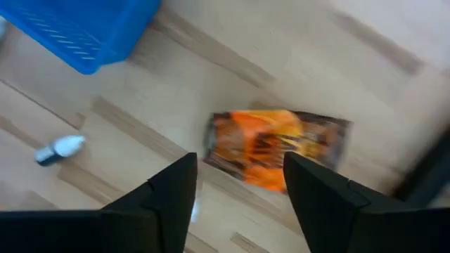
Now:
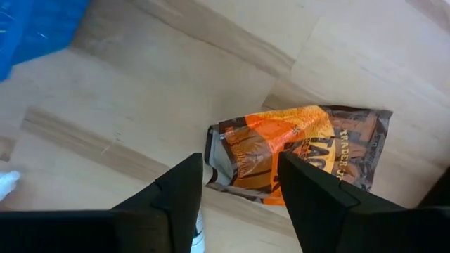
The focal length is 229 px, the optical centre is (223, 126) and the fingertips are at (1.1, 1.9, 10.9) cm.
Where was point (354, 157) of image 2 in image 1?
[319, 155]
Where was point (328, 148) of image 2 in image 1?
[297, 145]
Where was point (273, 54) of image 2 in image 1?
[259, 72]
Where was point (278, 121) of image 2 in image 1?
[256, 118]
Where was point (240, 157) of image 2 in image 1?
[221, 135]
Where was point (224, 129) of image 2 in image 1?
[216, 119]
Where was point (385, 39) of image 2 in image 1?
[343, 66]
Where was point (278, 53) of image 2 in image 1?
[263, 72]
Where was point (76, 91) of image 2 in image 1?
[126, 87]
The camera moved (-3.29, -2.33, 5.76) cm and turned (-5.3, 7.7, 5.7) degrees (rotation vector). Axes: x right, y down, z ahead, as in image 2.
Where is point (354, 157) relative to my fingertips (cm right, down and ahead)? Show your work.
Same point in image 1: (319, 155)
Lens distortion: small
Corrected for the turn = (319, 155) rotated by (5.3, -7.7, -5.7) degrees = (285, 125)
Parallax in x = 285 - 354 = -69 px
Pixels from centre = 285 - 223 = 62 px
Depth = (focal length * move right - pixels from centre * move ahead) / parallax = (229 * (-3.29) - 62 * 5.76) / (-69) = (-753.41 - 357.12) / (-69) = -1110.53 / (-69) = 16.1 cm
Right of the camera = (x - centre x) * depth / focal length = (354 - 223) * 16.1 / 229 = 9.2 cm
Down from the camera = (y - centre y) * depth / focal length = (157 - 126) * 16.1 / 229 = 2.2 cm
Offset = (right, down, depth) - fingertips = (9.2, 2.2, 16.1) - (1.1, 1.9, 10.9) = (8.1, 0.3, 5.2) cm
Between the fingers? no
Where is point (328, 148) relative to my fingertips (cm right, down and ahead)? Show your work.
Same point in image 1: (297, 145)
Lens distortion: small
Corrected for the turn = (297, 145) rotated by (5.3, -7.7, -5.7) degrees = (265, 118)
Parallax in x = 265 - 328 = -63 px
Pixels from centre = 265 - 223 = 42 px
Depth = (focal length * move right - pixels from centre * move ahead) / parallax = (229 * (-3.29) - 42 * 5.76) / (-63) = (-753.41 - 241.92) / (-63) = -995.33 / (-63) = 15.8 cm
Right of the camera = (x - centre x) * depth / focal length = (328 - 223) * 15.8 / 229 = 7.2 cm
Down from the camera = (y - centre y) * depth / focal length = (148 - 126) * 15.8 / 229 = 1.5 cm
Offset = (right, down, depth) - fingertips = (7.2, 1.5, 15.8) - (1.1, 1.9, 10.9) = (6.1, -0.4, 4.9) cm
Between the fingers? no
